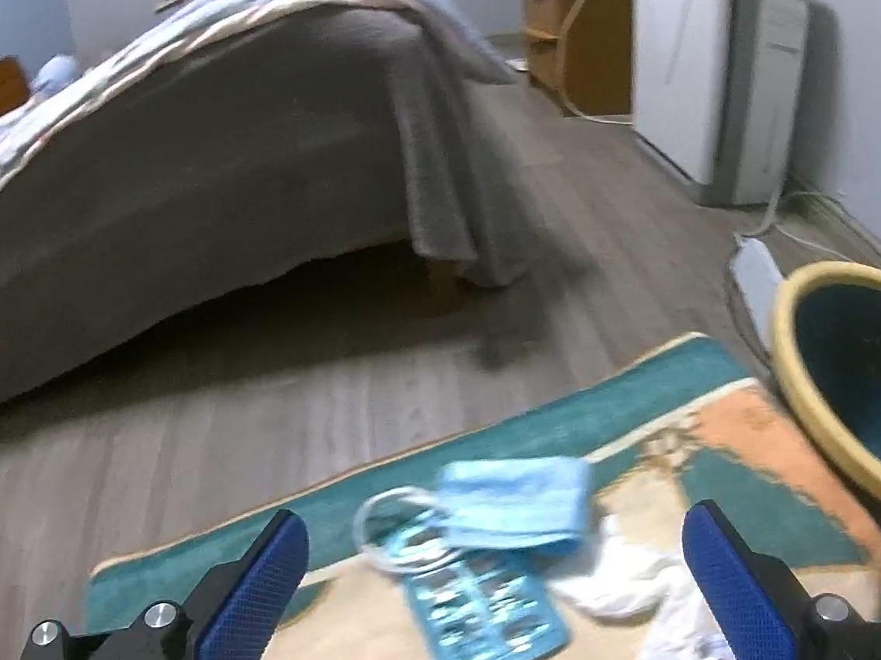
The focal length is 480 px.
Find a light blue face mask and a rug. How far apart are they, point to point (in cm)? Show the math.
Light blue face mask: at (513, 500), depth: about 23.8 cm
Rug: at (358, 659), depth: about 21.4 cm
Gap across the image: about 11.9 cm
Depth gap = 23.8 - 21.4 = 2.4 cm
Total distance = sqrt(gap across the image^2 + depth gap^2) = sqrt(11.9^2 + 2.4^2) = 12.1 cm
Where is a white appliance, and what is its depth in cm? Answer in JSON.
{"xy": [723, 77], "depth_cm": 70.8}
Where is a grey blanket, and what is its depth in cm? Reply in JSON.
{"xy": [187, 178], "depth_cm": 49.4}
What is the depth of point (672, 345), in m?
0.341
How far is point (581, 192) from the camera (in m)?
0.983
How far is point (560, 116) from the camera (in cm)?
136.1
